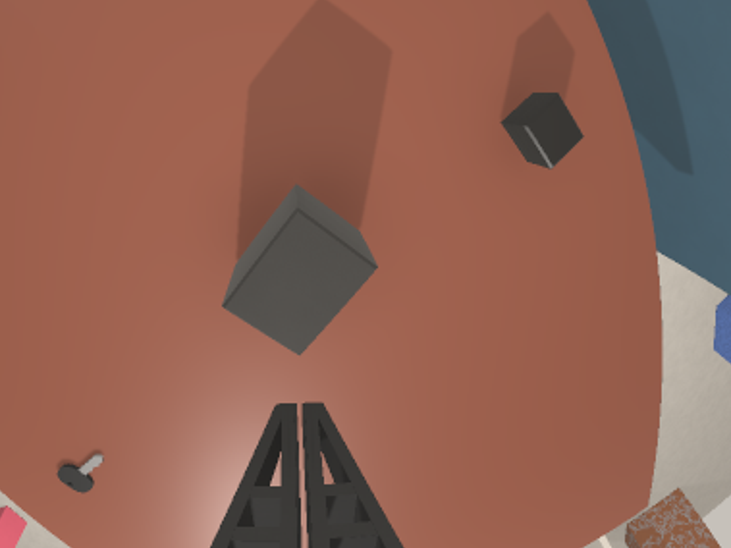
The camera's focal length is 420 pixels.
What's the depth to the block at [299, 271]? About 13.7 centimeters.
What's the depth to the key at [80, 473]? About 21.1 centimeters.
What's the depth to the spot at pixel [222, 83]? About 14.7 centimeters.
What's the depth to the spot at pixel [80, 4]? About 12.1 centimeters.
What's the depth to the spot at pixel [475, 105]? About 16.7 centimeters.
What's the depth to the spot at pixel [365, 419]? About 22.3 centimeters.
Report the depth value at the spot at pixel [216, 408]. About 20.6 centimeters.
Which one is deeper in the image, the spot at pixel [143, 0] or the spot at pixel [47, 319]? The spot at pixel [47, 319].
